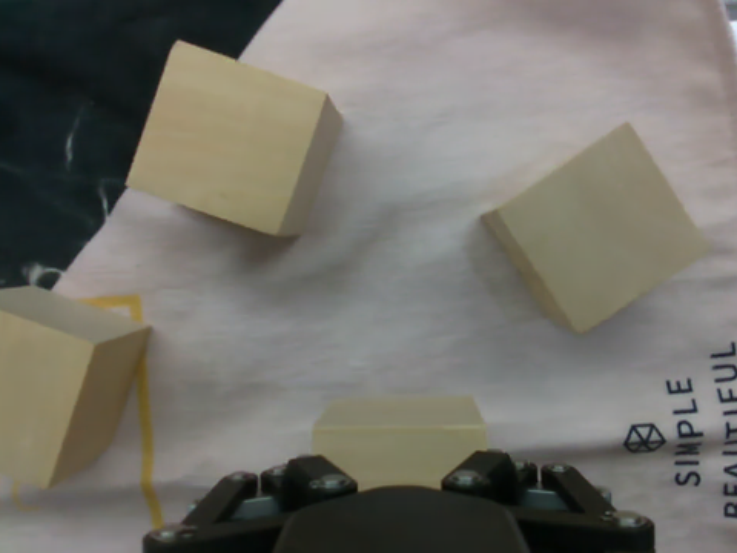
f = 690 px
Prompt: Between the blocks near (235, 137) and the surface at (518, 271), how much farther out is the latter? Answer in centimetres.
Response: approximately 5.2 cm

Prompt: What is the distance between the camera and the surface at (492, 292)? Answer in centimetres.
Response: approximately 31.8 cm

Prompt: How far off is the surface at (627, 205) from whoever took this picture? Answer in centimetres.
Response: approximately 25.6 cm

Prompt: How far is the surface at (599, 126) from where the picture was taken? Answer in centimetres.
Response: approximately 31.1 cm

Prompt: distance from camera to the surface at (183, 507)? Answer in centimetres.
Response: approximately 33.2 cm

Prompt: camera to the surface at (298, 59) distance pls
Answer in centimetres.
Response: approximately 32.0 cm

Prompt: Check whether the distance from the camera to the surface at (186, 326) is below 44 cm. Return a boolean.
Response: true

